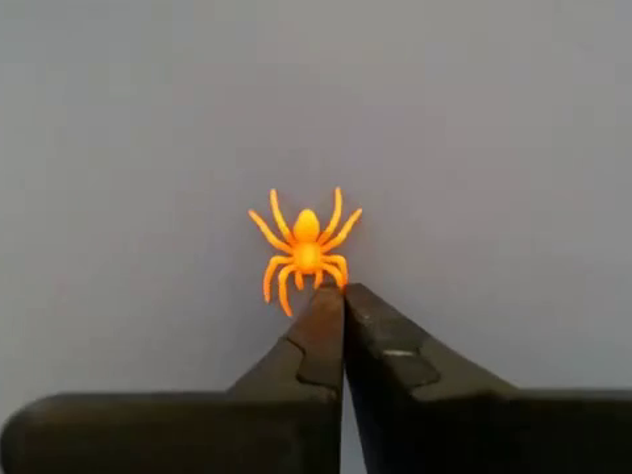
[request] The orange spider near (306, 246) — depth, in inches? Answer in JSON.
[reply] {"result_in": 3.5}
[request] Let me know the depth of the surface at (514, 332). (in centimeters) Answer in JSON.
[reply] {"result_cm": 8.9}
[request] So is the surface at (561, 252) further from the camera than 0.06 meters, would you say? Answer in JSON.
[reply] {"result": true}
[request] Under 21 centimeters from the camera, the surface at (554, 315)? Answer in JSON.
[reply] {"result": true}
